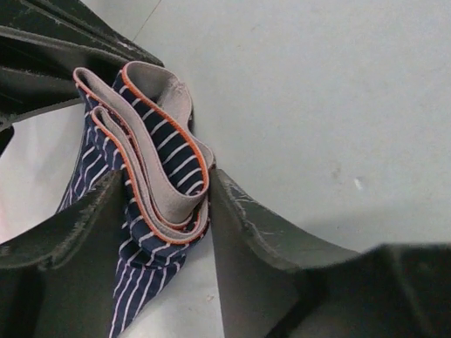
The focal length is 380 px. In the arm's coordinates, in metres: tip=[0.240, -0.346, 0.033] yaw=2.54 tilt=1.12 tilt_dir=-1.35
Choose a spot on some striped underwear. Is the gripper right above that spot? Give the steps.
Striped underwear: at (138, 141)
Going straight down, the gripper lands at: (166, 177)
Gap right in the image ≈ -0.004 m
Gap up in the image ≈ 0.016 m
Image right, in the arm's axes = (cos(yaw), sin(yaw)) = (cos(2.54), sin(2.54)) = (-0.824, 0.566)
Image up, in the arm's axes = (-sin(yaw), cos(yaw)) = (-0.566, -0.824)
Move = gap right × image right + gap up × image up = -0.004 × (-0.824, 0.566) + 0.016 × (-0.566, -0.824) = (-0.006, -0.015) m
Goal = tip + move = (0.240, -0.346) + (-0.006, -0.015) = (0.234, -0.361) m
Distance to move = √((-0.006)² + (-0.015)²) = 0.016 m
Lined up (within 0.02 m)? 0.016 < 0.02, so yes
